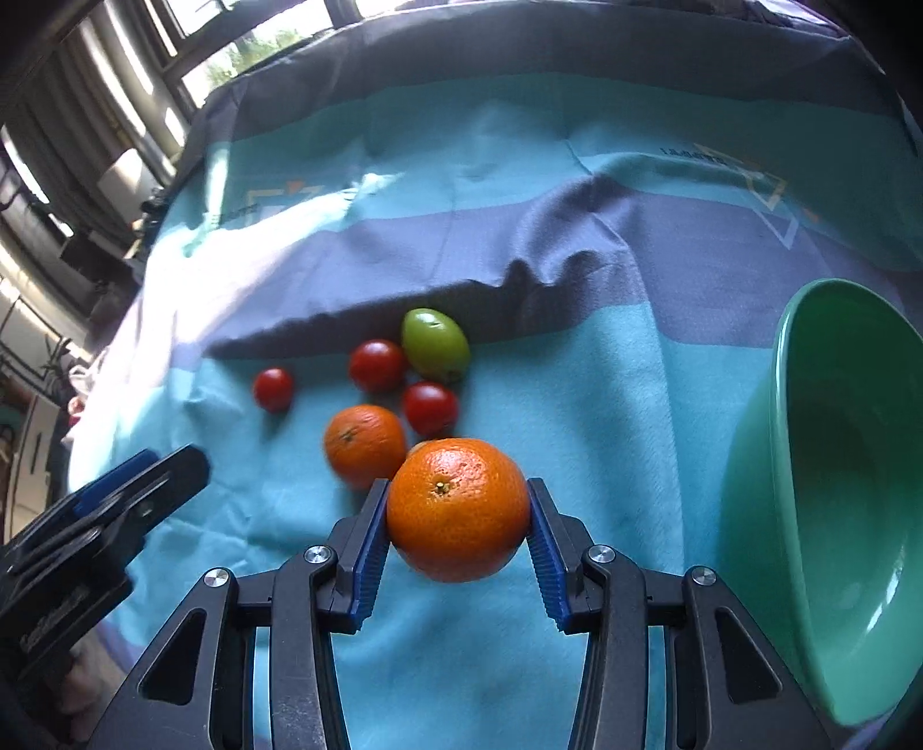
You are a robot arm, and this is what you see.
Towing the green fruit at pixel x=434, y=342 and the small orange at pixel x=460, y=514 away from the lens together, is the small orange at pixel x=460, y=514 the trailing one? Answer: yes
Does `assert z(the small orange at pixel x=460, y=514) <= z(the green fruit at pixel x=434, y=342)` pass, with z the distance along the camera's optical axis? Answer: yes
